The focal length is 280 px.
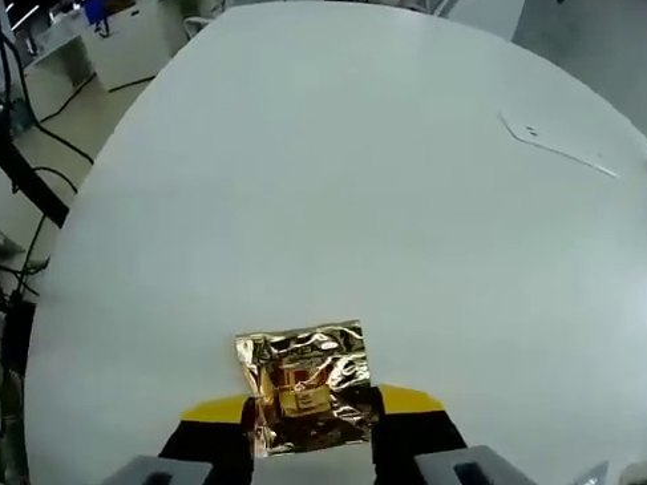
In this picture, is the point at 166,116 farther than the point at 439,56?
No

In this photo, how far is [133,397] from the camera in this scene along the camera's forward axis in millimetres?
116

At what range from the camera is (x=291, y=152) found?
8.33 inches

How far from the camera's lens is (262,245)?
0.555 ft

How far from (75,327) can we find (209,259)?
11.8 centimetres

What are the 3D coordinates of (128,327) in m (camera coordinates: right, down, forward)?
(-0.121, 0.051, 0.137)

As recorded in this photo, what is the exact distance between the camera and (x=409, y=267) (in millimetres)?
165

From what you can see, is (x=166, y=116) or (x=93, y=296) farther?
(x=166, y=116)

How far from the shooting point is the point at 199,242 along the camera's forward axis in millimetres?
169

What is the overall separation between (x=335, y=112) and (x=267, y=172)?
96 millimetres

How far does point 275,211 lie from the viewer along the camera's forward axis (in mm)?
182

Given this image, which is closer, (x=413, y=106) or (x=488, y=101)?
(x=413, y=106)

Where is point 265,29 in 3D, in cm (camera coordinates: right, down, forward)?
(-9.7, -38.0, 38.6)

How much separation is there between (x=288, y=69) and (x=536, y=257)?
319mm

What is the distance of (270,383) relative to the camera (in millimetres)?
125

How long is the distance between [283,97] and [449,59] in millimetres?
306

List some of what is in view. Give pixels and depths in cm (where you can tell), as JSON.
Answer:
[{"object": "flat white sheet", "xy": [555, 142]}, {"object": "crinkled gold foil sachet", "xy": [304, 388], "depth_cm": 12.5}, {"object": "white worktop", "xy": [385, 182], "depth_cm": 19.9}]

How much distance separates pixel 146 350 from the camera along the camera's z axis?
13.2 cm
